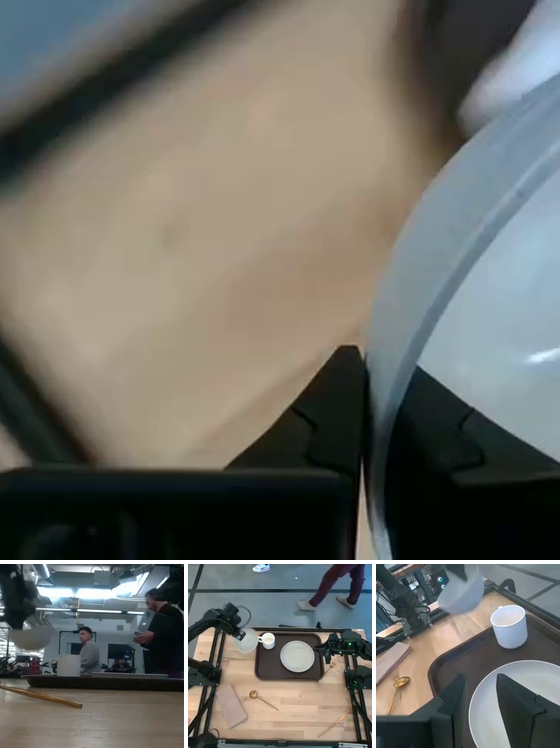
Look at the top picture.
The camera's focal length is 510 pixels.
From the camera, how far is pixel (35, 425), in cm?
25.0 cm
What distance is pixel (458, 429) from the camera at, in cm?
6.8 cm
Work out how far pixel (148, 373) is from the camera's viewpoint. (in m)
0.263 m
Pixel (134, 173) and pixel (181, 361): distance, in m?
0.099 m
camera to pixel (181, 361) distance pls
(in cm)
26.3 cm
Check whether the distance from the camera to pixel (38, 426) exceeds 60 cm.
no
